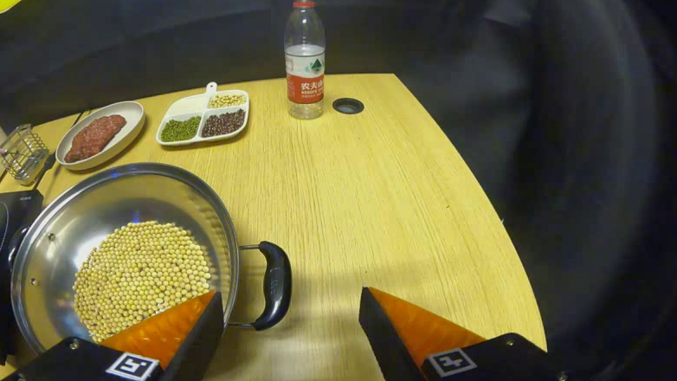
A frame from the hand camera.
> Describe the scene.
A light wooden table holds a metal pot with yellow beans in it, a plate with what looks like raw meat, a divided white dish and a plastic bottle. Two orange and black gripper fingers reach in from the bottom edge. The background is dark.
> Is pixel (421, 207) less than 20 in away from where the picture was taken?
yep
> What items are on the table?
Pot of beans, plate of meat, divided dish, bottle, wire basket
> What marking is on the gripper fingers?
Black and white square tags
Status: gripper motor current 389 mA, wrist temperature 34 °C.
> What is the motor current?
The gripper motor current is 389 mA.
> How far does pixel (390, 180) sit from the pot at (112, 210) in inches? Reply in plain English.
The Euclidean distance from the pot at (112, 210) to pixel (390, 180) measures 13.5 in.
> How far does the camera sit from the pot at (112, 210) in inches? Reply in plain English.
The depth of the pot at (112, 210) is 9.6 in.
